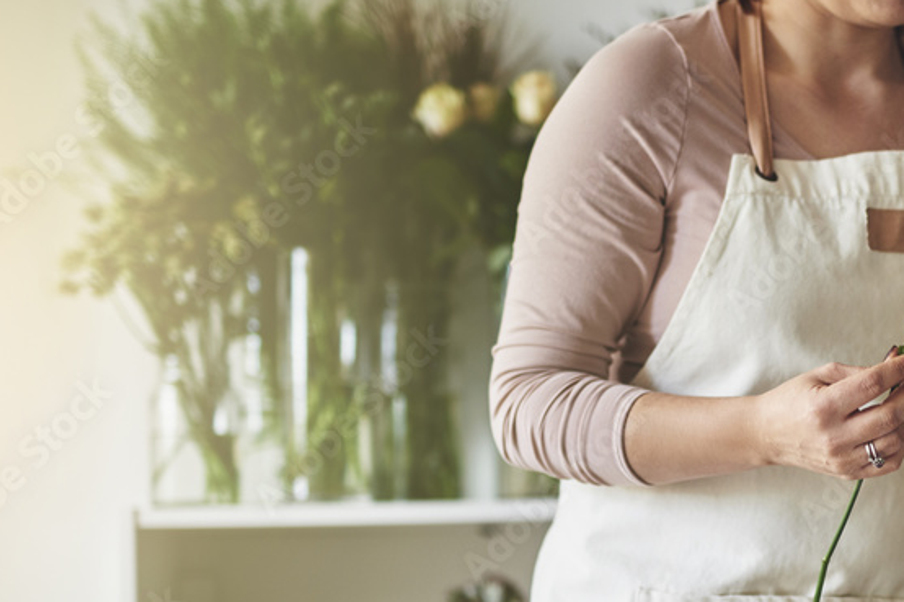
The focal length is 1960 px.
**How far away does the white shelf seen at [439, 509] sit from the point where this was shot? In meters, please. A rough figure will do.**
2.6

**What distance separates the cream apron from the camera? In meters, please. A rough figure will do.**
1.7

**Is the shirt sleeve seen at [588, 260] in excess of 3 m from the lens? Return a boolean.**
false

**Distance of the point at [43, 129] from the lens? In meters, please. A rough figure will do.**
2.8

